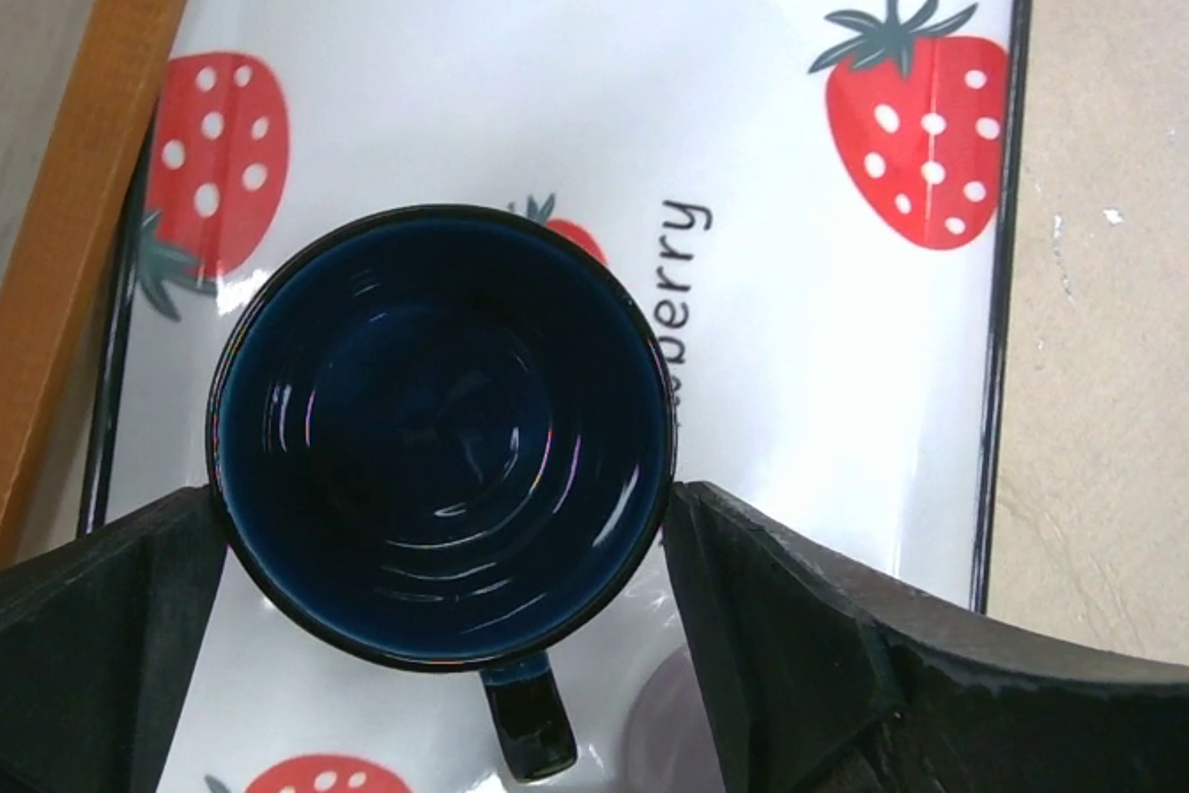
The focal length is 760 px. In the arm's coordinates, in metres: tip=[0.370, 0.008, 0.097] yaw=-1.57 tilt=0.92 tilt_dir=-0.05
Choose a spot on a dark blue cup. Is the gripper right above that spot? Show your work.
Dark blue cup: at (443, 436)
Going straight down, the gripper lands at: (445, 497)
Offset right in the image ≈ -0.001 m
Offset up in the image ≈ 0.013 m
Image right, in the arm's axes = (cos(yaw), sin(yaw)) = (cos(-1.57), sin(-1.57)) = (0.001, -1.000)
Image up, in the arm's axes = (-sin(yaw), cos(yaw)) = (1.000, 0.001)
Move = offset right × image right + offset up × image up = -0.001 × (0.001, -1.000) + 0.013 × (1.000, 0.001) = (0.013, 0.001) m
Target = tip + move = (0.370, 0.008) + (0.013, 0.001) = (0.383, 0.009) m
Distance to move = √(0.013² + 0.001²) = 0.013 m
Lined up (within 0.02 m)? 0.013 < 0.02, so yes
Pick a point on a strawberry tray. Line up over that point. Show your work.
Strawberry tray: at (825, 384)
Going straight down, the gripper lands at: (445, 497)
Offset right in the image ≈ 0.122 m
Offset up in the image ≈ 0.031 m
Image right, in the arm's axes = (cos(yaw), sin(yaw)) = (cos(-1.57), sin(-1.57)) = (0.001, -1.000)
Image up, in the arm's axes = (-sin(yaw), cos(yaw)) = (1.000, 0.001)
Move = offset right × image right + offset up × image up = 0.122 × (0.001, -1.000) + 0.031 × (1.000, 0.001) = (0.031, -0.122) m
Target = tip + move = (0.370, 0.008) + (0.031, -0.122) = (0.401, -0.114) m
Distance to move = √(0.031² + (-0.122)²) = 0.126 m
Lined up before the move (within 0.02 m)? 0.126 ≥ 0.02, so no
